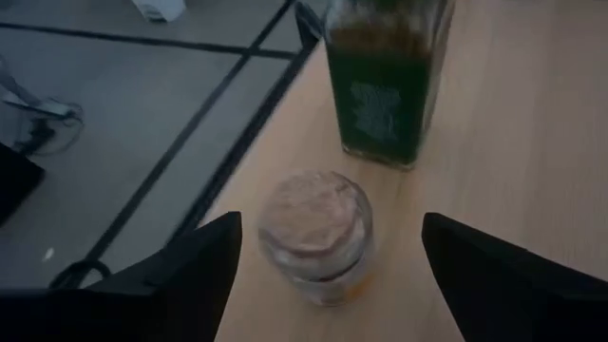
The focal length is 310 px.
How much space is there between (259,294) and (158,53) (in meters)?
2.43

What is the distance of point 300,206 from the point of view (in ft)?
0.35

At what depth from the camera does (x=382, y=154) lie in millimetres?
164

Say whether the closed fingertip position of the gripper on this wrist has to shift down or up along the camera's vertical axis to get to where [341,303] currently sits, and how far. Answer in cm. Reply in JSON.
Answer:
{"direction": "down", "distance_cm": 3.5}

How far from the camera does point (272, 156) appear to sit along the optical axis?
0.19 metres

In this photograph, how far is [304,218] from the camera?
105mm

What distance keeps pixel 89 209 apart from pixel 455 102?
1692 millimetres

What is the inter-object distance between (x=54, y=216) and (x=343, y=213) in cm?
183.3

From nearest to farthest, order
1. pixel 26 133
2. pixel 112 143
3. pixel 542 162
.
pixel 542 162
pixel 112 143
pixel 26 133

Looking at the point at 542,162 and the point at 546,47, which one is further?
the point at 546,47

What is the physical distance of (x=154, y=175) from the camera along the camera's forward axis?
4.895 feet

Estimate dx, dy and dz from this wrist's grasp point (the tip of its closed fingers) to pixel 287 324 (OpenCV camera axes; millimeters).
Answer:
(-18, 45, 21)

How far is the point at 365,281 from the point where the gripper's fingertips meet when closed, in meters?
0.04

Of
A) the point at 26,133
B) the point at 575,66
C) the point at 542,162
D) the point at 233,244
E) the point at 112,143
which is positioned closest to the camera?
the point at 233,244

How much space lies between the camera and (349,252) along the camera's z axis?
0.10 meters

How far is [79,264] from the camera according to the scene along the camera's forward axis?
127.6 centimetres

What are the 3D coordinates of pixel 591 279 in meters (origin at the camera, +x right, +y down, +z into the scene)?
(0.058, 0.022, 0.062)

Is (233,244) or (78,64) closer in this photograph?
(233,244)

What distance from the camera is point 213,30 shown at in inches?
86.03

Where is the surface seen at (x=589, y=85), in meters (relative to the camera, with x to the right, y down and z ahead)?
(0.159, -0.050, 0.171)

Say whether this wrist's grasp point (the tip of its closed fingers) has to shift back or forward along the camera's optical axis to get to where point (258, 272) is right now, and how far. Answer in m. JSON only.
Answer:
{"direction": "forward", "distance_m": 0.037}

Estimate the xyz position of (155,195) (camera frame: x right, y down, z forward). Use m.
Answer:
(-0.697, 0.097, 1.416)

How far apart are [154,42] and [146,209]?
149.2cm

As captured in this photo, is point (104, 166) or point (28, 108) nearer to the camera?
point (104, 166)

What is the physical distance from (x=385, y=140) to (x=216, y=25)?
2429 mm

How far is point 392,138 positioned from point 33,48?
349.5 cm

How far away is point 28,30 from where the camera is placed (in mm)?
2780
